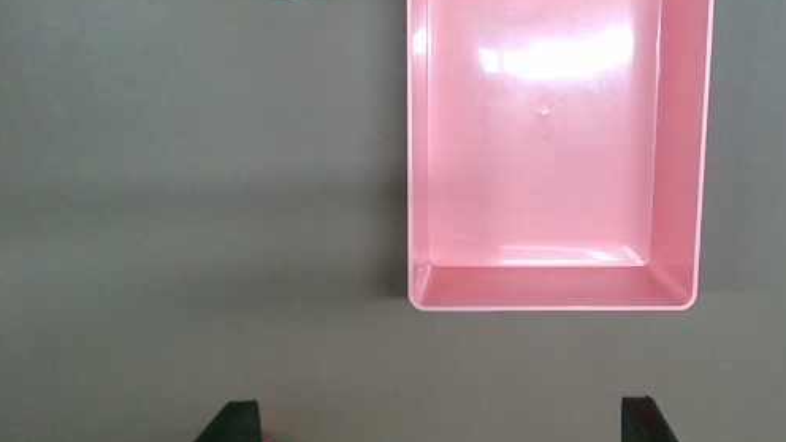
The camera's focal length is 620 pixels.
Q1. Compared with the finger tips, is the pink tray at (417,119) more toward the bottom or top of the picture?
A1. Top

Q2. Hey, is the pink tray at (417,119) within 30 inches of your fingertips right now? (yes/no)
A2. Yes

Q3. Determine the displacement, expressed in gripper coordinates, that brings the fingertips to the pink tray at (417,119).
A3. Left: 1.6 inches, up: 2.9 inches, forward: 14.2 inches

